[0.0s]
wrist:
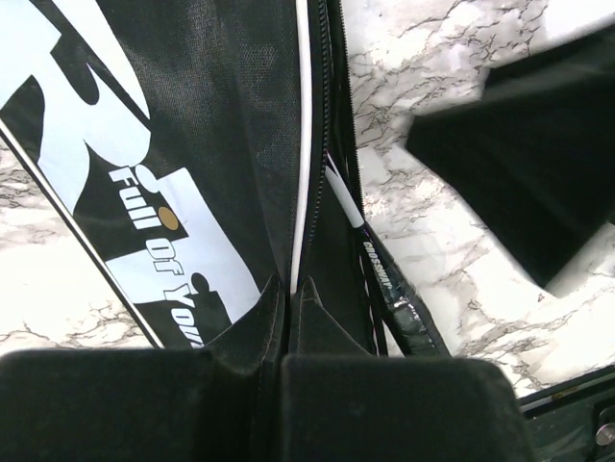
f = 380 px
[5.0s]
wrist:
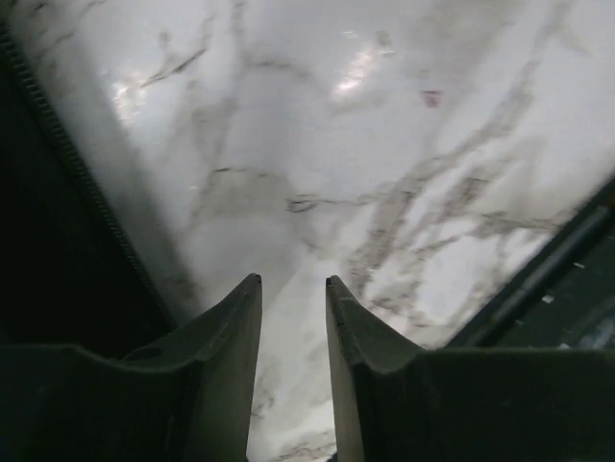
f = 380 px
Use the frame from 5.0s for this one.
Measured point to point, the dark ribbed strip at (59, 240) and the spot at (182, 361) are 10 centimeters apart.
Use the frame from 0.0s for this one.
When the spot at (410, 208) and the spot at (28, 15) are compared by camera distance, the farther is the spot at (410, 208).
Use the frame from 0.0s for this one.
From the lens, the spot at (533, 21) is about 26 centimeters away.
